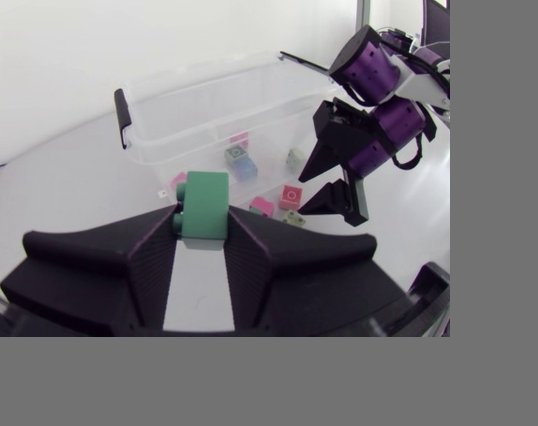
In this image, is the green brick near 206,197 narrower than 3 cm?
yep
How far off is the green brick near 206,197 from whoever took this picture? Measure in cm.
~9.3 cm
